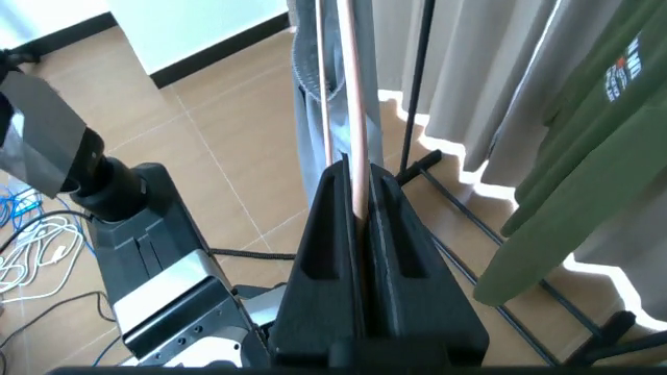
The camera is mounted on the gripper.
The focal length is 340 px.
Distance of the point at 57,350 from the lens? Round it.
42 in
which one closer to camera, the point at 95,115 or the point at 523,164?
The point at 523,164
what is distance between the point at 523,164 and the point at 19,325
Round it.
67 in
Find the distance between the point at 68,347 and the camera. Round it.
42 in
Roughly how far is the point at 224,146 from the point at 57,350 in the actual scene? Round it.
35 in
